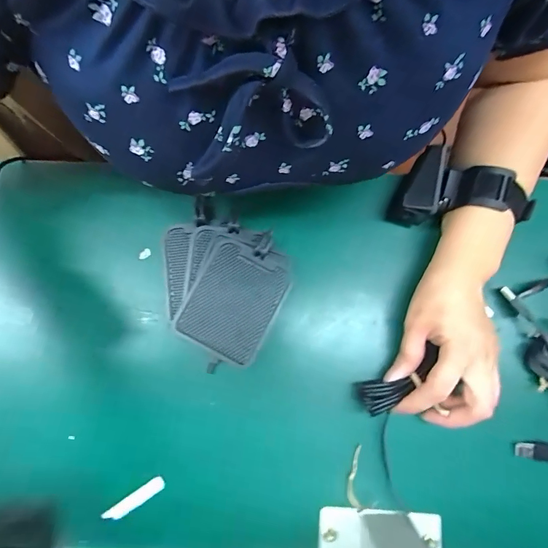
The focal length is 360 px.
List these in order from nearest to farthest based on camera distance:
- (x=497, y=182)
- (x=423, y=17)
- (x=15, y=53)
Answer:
(x=423, y=17), (x=15, y=53), (x=497, y=182)

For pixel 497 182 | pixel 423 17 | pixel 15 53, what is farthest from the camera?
pixel 497 182

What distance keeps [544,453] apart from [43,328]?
0.461 meters

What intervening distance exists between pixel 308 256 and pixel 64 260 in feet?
0.780

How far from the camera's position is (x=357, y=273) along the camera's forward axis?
1.111 ft

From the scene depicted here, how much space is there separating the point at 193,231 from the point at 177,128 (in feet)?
0.474

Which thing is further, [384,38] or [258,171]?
[258,171]

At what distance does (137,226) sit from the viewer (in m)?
0.362

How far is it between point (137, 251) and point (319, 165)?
0.220 meters

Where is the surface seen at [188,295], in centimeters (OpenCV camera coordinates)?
(-7.7, 1.9, 32.3)

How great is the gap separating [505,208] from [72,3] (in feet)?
1.031

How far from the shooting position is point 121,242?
0.360 meters

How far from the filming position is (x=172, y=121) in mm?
197

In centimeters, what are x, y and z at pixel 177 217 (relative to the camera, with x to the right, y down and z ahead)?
(-10.0, -5.8, 36.9)

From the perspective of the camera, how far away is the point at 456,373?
0.268 meters

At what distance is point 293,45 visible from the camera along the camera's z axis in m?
0.164

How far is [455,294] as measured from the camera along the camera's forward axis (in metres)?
0.278

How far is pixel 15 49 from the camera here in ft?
0.625

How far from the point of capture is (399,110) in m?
0.201

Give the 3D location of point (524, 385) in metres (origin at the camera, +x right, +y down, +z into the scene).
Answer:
(0.225, 0.100, 0.320)

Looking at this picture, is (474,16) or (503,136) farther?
(503,136)

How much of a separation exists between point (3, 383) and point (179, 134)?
28.0cm
